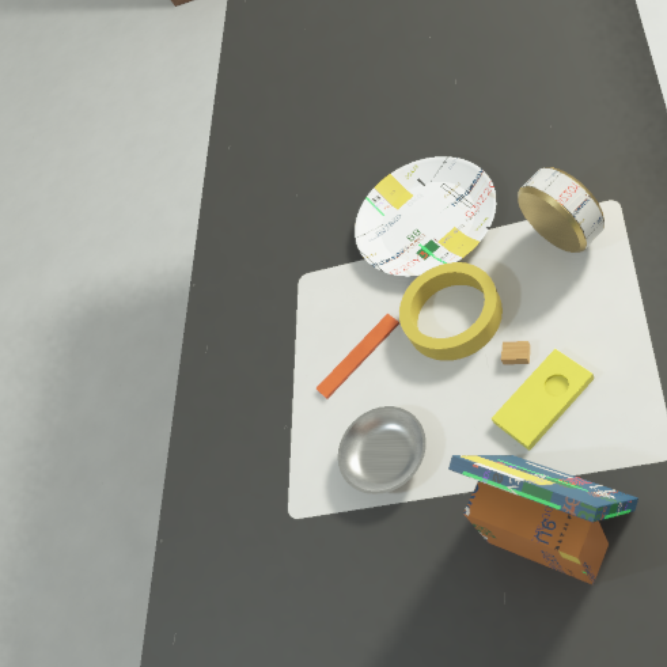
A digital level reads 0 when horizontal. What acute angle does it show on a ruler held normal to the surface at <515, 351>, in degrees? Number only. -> 89
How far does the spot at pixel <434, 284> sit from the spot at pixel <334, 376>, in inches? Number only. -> 5
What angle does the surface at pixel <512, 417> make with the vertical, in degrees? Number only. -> 90
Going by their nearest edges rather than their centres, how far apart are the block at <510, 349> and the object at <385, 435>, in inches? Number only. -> 4
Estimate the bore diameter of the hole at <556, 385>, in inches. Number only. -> 1
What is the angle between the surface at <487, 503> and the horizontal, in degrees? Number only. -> 0
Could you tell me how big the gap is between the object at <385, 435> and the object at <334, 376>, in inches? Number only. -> 2
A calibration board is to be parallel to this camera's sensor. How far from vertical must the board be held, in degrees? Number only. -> 50
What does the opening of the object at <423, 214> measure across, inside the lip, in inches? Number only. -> 6
